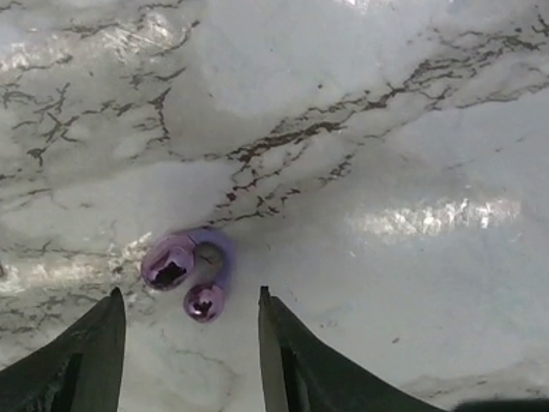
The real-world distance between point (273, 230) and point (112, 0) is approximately 8.1 centimeters.
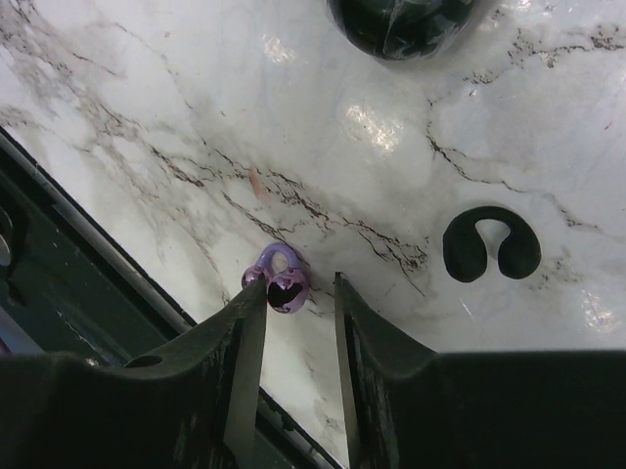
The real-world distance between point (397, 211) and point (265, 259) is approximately 6.0 centimeters.
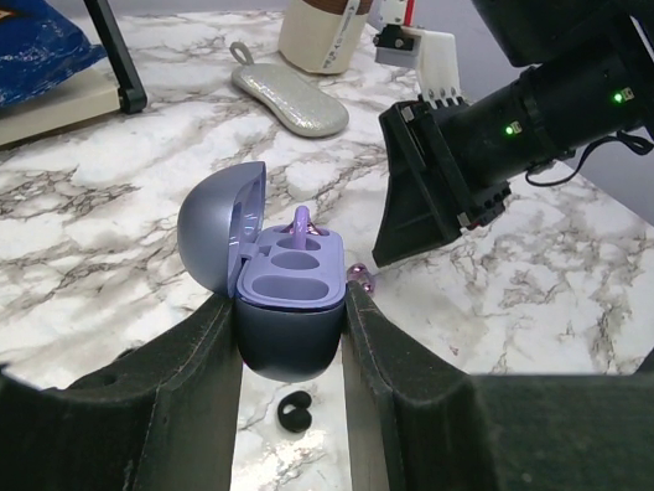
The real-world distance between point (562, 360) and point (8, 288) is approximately 43.8 centimeters.
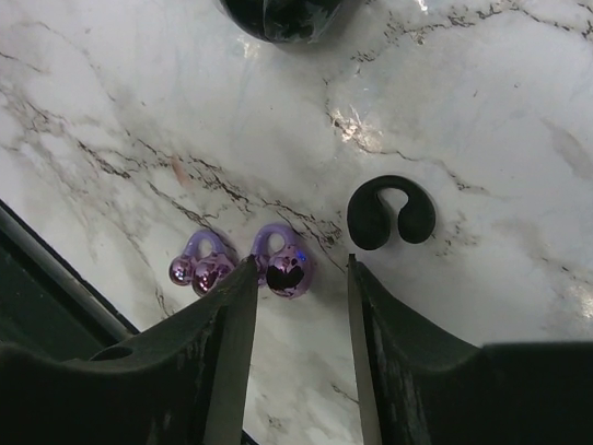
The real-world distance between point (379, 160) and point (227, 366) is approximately 7.7 centimeters.
